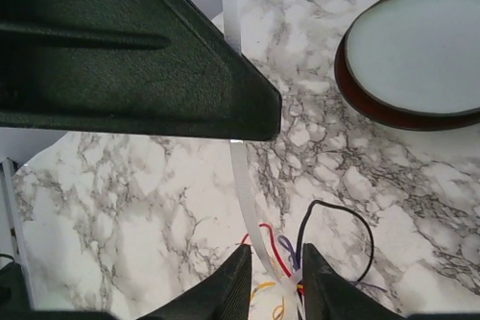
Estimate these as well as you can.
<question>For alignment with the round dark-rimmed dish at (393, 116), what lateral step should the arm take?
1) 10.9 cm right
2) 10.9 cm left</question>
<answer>1</answer>
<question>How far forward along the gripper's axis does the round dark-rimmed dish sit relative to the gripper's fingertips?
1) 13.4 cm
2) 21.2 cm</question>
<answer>2</answer>
